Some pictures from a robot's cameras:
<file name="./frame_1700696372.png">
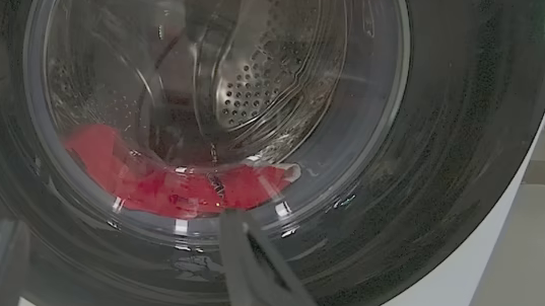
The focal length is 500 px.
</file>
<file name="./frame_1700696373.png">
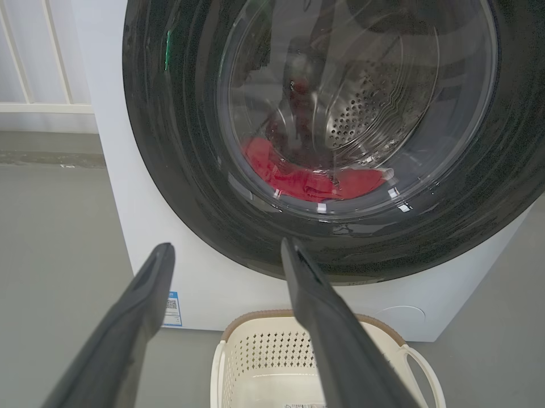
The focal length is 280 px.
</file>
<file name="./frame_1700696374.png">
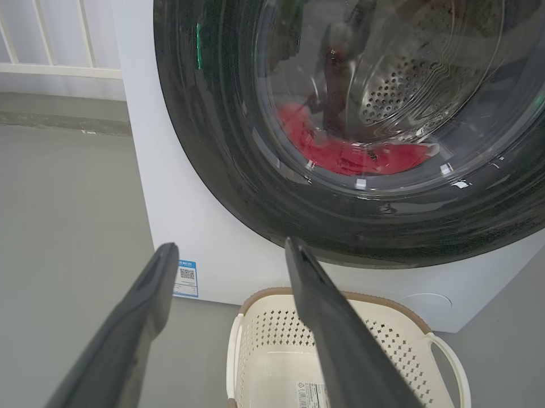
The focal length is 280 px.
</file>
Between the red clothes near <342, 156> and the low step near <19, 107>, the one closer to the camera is the red clothes.
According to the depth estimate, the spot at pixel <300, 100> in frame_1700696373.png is 0.35 m from the camera.
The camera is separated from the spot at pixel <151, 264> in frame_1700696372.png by 0.41 m.
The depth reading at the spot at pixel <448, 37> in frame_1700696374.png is 0.30 m.
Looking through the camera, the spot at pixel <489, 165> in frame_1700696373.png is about 0.33 m away.
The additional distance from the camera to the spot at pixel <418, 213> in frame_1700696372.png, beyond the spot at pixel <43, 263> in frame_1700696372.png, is 0.06 m.
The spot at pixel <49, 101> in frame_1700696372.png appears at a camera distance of 0.37 m.
